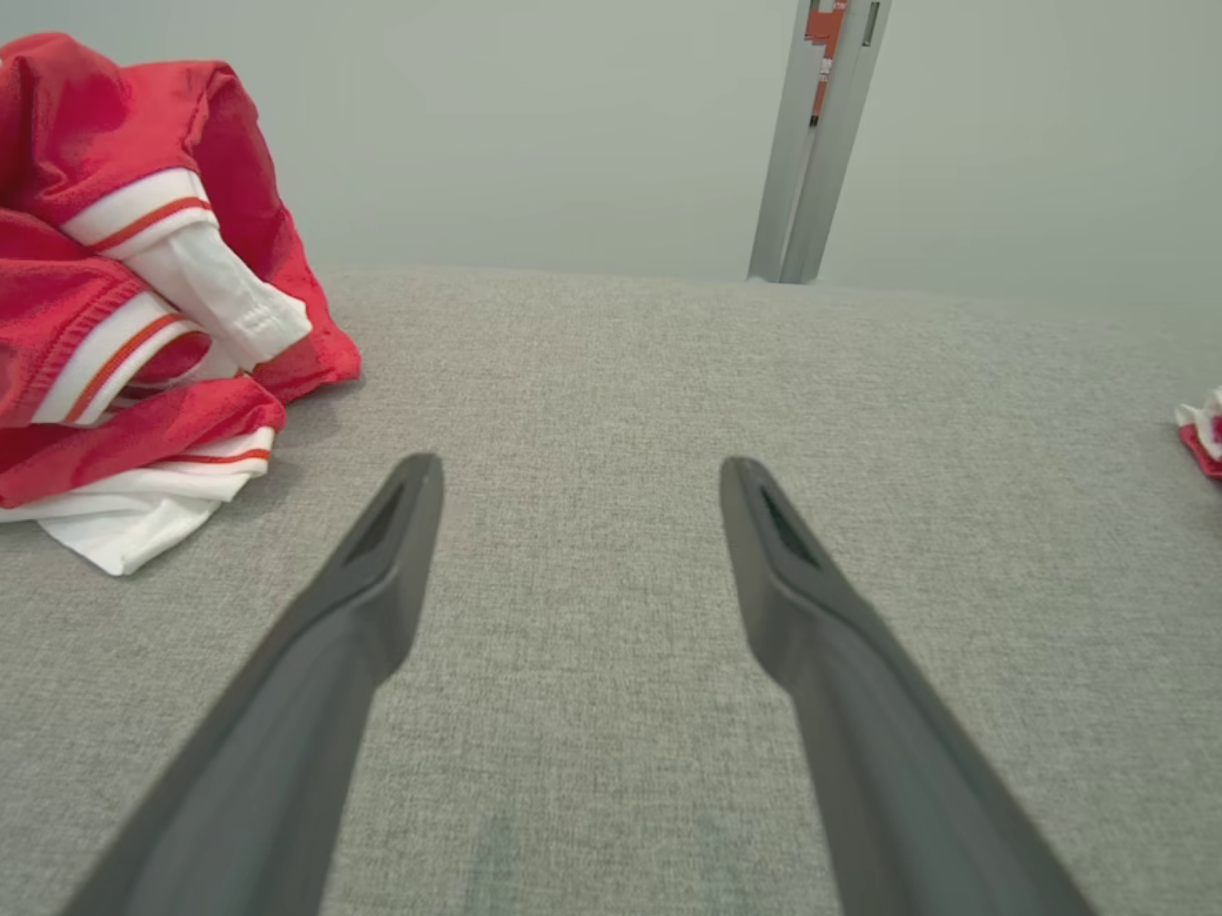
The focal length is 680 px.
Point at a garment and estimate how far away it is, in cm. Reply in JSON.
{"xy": [86, 247], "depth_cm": 21.0}
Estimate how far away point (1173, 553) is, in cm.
22.2
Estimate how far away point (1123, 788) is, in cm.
16.4
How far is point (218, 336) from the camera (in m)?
0.24
